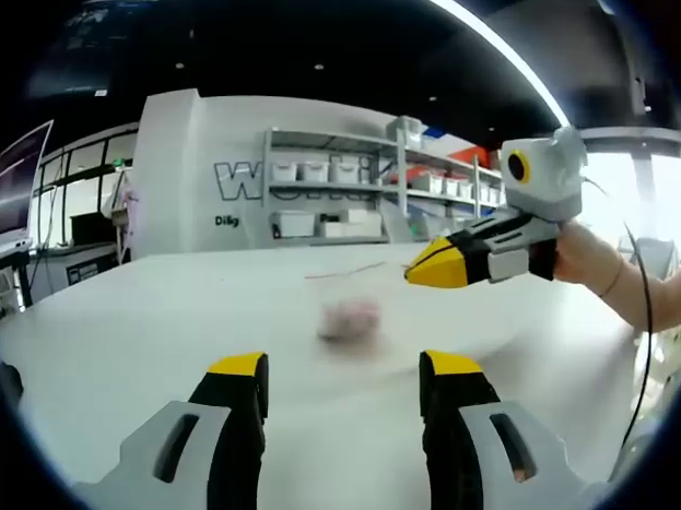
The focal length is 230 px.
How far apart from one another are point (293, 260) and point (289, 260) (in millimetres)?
16

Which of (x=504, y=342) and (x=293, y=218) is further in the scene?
(x=293, y=218)

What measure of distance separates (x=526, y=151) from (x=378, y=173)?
3254 mm

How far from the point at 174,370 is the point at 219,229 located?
2.94 m

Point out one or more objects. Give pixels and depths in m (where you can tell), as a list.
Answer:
- small clear resealable bag (349, 317)
- white table (153, 319): 0.250 m

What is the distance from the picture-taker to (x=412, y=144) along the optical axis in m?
2.80

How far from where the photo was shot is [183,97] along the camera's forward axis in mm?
2207

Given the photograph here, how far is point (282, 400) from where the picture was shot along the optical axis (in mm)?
147

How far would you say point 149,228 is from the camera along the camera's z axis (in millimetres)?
2166

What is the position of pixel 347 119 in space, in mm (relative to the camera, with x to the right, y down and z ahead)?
(98, -2169, 3259)

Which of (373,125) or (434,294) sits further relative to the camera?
(373,125)

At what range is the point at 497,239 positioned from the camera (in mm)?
158

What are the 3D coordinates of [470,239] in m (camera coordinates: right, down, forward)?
(0.114, -0.013, 0.180)

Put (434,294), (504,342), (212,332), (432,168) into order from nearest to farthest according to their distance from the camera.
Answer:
(504,342)
(212,332)
(434,294)
(432,168)

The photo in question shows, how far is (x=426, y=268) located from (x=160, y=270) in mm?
776

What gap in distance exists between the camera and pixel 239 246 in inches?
109.88

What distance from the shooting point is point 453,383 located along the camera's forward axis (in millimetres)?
70

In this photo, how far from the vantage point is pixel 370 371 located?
0.619 feet
